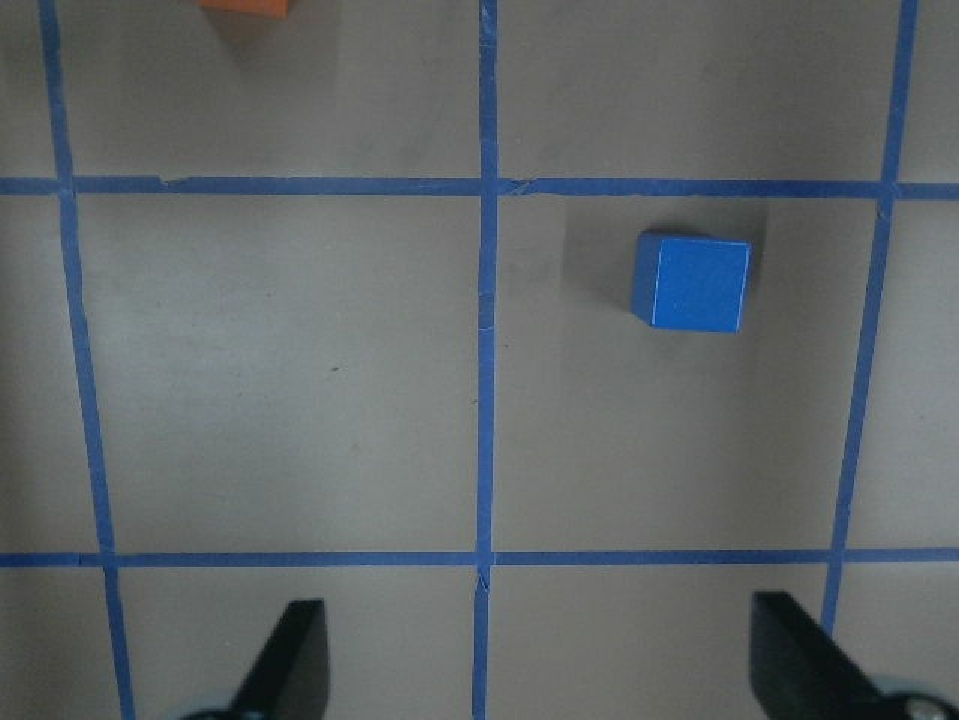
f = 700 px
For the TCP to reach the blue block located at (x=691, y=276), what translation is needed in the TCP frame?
right 10.0 cm / up 7.8 cm / forward 22.6 cm
